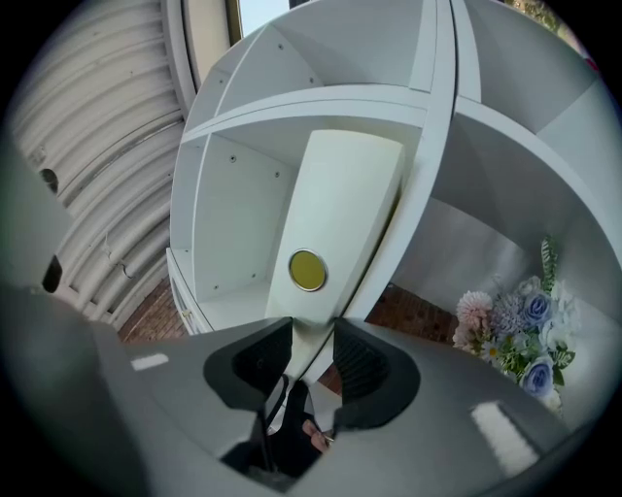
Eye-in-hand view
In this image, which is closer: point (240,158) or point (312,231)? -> point (312,231)
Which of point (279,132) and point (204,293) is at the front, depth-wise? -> point (279,132)
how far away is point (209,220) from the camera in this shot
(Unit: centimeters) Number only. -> 25.5
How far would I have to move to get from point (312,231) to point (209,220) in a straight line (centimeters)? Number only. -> 26.3
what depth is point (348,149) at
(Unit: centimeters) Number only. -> 8.1
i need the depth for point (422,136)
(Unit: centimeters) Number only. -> 6.0
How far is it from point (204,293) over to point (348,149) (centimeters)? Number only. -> 40.9
